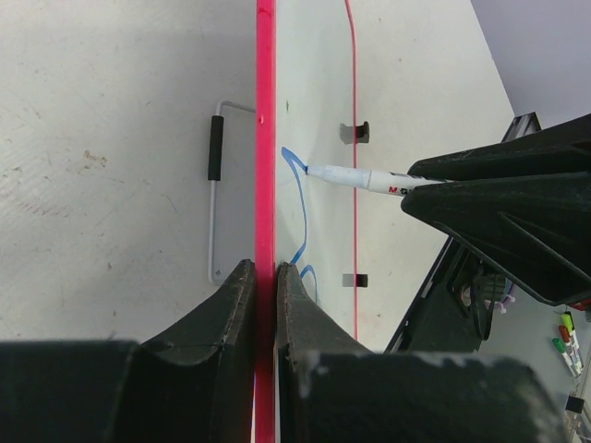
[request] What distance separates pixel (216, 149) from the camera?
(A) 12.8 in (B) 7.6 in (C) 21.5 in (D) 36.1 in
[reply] A
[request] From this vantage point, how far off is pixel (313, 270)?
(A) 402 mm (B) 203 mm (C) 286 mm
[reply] B
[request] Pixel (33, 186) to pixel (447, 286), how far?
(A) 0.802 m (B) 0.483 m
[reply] B
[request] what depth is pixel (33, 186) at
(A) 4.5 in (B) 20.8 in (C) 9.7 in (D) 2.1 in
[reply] C
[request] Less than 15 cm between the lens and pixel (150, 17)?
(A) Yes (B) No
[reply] B
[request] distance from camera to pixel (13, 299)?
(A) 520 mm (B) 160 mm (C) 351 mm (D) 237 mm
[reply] D
